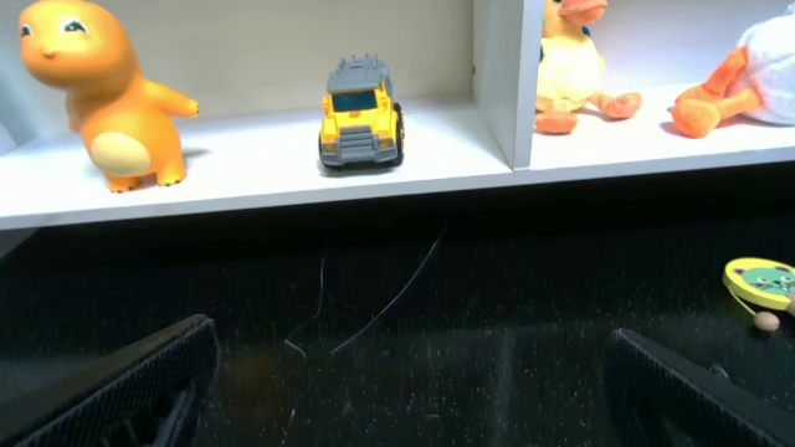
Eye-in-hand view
To place a cup beside the yellow duck near <572, 62> on the side away from the yellow truck near <362, 114>, should it go left or right of the yellow duck near <572, 62> in the image?
right
If you're looking at the wooden handle near <793, 306> in the image and want to look at the yellow truck near <362, 114> next, which way do you shift your gaze, right or left?
left
Suppose the image is rotated so its left edge becomes the top edge. Would the wooden handle near <793, 306> be below or above the yellow duck near <572, 62>?
below
